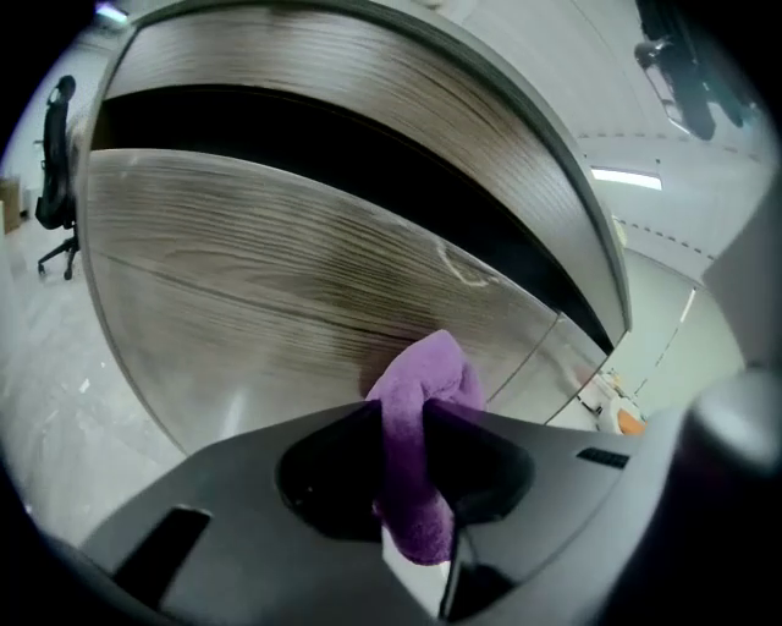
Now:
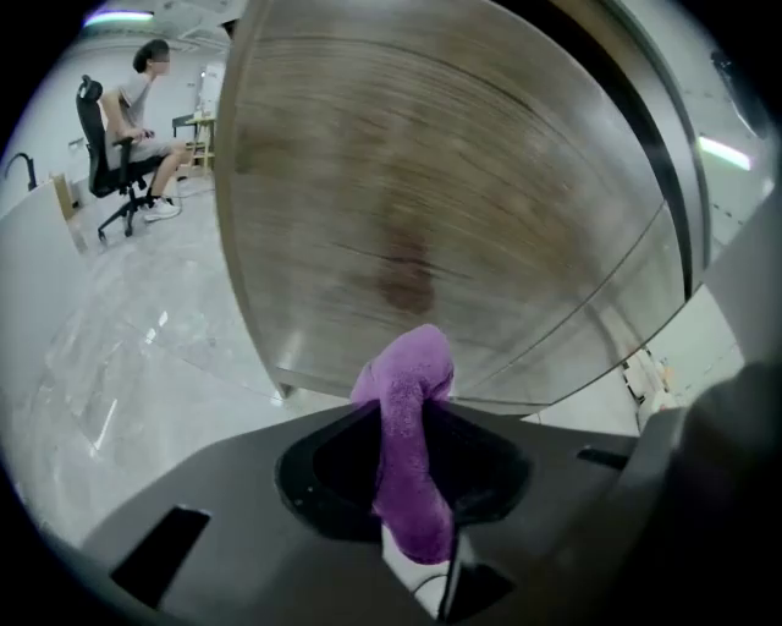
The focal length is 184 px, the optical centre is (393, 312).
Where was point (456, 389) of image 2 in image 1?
hidden
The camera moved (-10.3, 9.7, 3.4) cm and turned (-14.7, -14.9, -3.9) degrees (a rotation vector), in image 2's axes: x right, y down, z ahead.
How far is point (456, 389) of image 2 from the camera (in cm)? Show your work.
In image 1: hidden, so can't triangulate
Estimated depth ≈ 32.3 cm
